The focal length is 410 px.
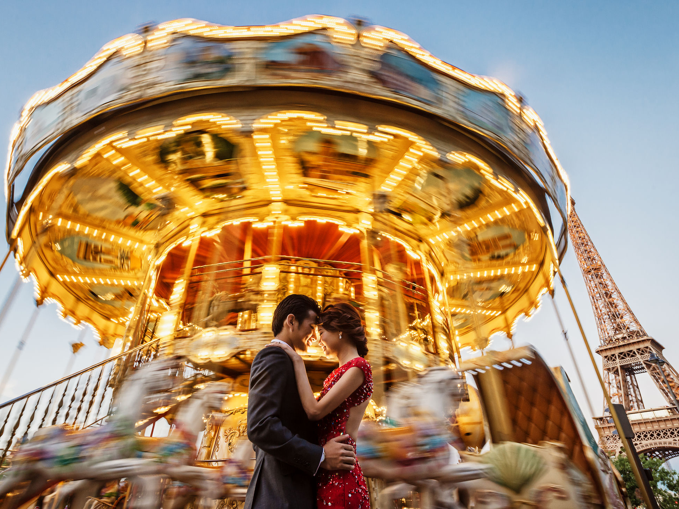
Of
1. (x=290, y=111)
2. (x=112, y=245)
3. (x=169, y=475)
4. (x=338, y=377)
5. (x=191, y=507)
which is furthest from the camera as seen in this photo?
(x=112, y=245)

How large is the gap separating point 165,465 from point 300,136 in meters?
4.17

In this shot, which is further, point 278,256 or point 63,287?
point 63,287

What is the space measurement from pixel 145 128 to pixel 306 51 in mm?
2203

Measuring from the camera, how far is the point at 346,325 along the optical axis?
5.25 feet

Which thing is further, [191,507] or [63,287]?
[63,287]

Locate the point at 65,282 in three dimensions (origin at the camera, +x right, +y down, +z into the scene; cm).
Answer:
(-578, 58, 848)

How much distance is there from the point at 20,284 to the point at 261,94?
16.9 feet

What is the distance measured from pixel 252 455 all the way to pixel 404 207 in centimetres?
500

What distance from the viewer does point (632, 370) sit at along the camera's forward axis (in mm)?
32882

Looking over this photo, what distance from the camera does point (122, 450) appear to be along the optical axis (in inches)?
115

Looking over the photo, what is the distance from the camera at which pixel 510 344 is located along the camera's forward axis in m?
11.1

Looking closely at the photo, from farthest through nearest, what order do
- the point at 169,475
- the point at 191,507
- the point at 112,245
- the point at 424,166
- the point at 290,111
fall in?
1. the point at 112,245
2. the point at 424,166
3. the point at 290,111
4. the point at 191,507
5. the point at 169,475

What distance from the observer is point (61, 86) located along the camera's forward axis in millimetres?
5136

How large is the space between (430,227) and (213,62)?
4695mm

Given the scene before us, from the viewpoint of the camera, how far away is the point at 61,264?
7892 millimetres

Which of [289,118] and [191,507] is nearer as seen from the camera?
[191,507]

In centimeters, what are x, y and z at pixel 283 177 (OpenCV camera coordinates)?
(-90, -123, 655)

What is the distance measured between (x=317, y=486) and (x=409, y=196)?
5.94 m

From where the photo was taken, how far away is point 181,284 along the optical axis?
6.98 m

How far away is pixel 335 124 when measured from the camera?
203 inches

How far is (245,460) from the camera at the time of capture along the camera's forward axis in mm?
3131

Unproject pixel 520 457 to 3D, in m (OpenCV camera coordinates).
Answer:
(1.29, 1.44, 2.97)
